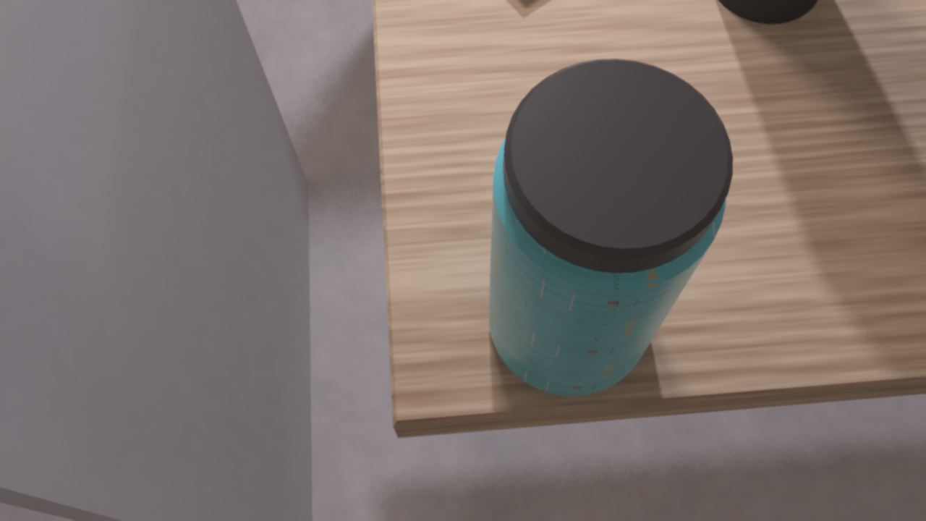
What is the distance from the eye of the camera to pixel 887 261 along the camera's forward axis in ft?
1.289

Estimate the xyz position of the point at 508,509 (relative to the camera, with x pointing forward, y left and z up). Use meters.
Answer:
(1.099, -0.059, -0.321)

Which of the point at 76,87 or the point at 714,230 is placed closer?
the point at 714,230

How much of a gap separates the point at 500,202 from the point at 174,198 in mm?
449

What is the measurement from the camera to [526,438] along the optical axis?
113.5cm

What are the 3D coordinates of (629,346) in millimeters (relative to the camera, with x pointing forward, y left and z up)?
(310, -60, -31)

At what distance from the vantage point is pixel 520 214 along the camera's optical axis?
0.802 ft

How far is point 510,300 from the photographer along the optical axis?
29.9 cm

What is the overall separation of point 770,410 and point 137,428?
2.858ft

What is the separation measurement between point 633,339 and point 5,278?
0.932 ft

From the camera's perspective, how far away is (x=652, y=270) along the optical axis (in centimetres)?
24.7

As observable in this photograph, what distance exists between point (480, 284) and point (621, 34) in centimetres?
15.8

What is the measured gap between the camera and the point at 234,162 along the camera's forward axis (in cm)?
83.7

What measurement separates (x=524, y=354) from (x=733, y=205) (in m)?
0.140

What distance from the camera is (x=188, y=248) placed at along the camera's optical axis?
668mm

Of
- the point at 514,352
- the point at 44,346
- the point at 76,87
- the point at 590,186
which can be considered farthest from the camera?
the point at 76,87

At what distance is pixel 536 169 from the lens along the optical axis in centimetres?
24.1

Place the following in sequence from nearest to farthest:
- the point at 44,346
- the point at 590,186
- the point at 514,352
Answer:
the point at 590,186 < the point at 514,352 < the point at 44,346

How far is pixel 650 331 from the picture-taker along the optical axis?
1.006 feet

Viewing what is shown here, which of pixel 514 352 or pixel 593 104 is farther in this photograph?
pixel 514 352

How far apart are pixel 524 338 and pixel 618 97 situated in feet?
0.344

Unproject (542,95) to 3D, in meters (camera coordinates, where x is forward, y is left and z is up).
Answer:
(0.251, -0.023, 0.048)
